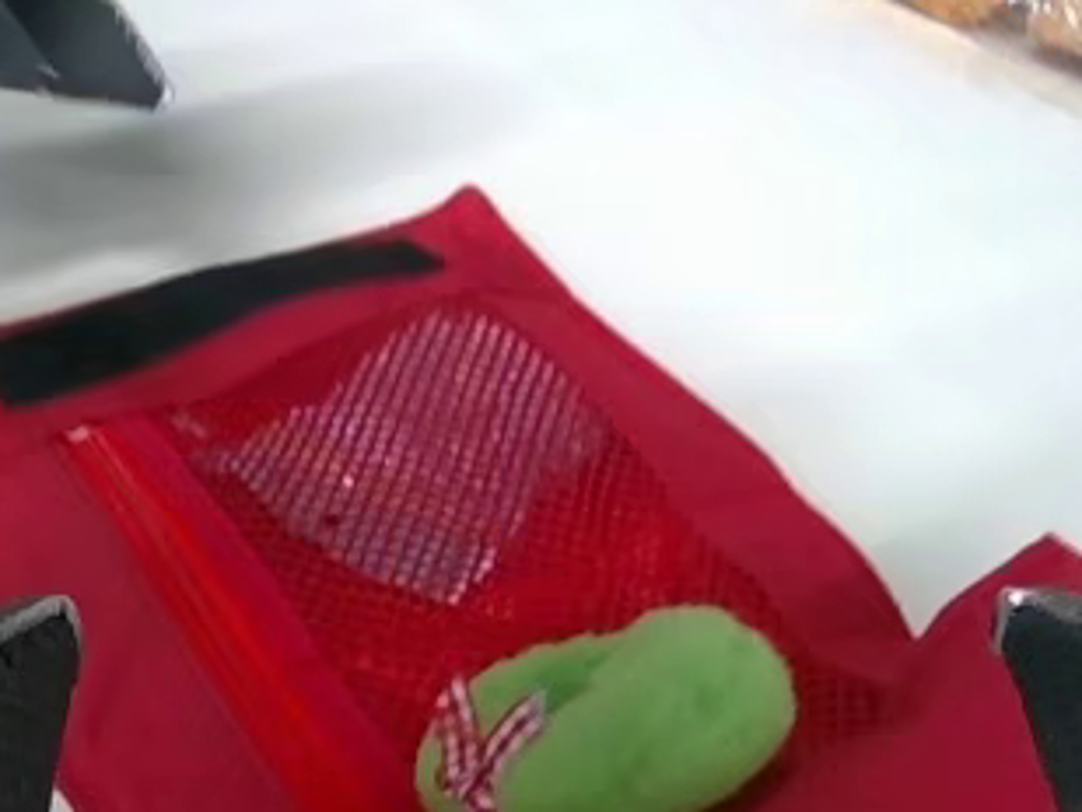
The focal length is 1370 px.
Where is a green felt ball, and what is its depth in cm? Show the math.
Location: (674, 705)
Endpoints: (506, 770), (794, 683)
Apparent span = sqrt((794 - 506)^2 + (770 - 683)^2) = 301 px
Actual span: about 4.6 cm
Depth = focal length * actual span / apparent span = 1370 * 4.6 / 301 = 20.9 cm
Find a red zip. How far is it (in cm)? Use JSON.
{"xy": [330, 785], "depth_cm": 24.8}
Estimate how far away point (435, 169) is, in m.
0.41
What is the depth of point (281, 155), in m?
0.40
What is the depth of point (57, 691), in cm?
10.1
